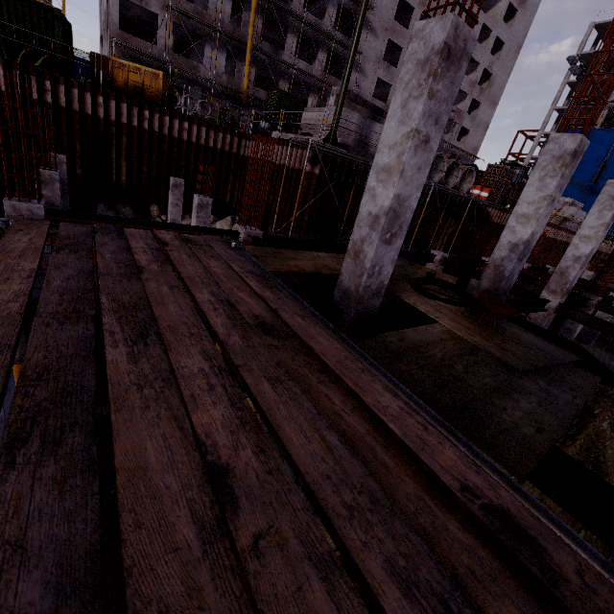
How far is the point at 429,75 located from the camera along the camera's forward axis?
3.96 metres

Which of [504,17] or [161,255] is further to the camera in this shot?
[504,17]

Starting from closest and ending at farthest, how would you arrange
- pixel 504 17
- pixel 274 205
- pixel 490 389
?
pixel 490 389
pixel 274 205
pixel 504 17

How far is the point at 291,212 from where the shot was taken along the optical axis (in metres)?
15.4

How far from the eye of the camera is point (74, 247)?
5.65 feet

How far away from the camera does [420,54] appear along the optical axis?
13.3 feet

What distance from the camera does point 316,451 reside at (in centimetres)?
84

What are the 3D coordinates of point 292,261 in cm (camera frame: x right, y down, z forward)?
(-36, -110, 739)

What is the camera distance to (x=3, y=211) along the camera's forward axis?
6238mm

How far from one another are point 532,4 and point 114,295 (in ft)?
241

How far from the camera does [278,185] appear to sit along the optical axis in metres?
16.4

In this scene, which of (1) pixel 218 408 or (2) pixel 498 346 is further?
(2) pixel 498 346

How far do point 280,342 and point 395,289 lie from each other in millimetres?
6281

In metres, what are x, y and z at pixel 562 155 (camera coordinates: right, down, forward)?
(5.67, -3.35, 6.81)

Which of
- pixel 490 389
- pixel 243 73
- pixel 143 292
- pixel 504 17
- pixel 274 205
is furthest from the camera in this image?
pixel 504 17

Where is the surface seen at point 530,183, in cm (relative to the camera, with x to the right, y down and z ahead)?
(533, -294, 733)

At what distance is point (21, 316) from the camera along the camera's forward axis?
42.3 inches

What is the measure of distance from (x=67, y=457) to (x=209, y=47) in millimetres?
38418

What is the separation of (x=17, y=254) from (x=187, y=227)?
23.3 feet

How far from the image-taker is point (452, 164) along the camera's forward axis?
20250 millimetres

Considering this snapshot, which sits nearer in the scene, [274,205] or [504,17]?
[274,205]

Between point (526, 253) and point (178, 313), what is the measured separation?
8.97 metres

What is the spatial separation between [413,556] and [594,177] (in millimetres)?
76208
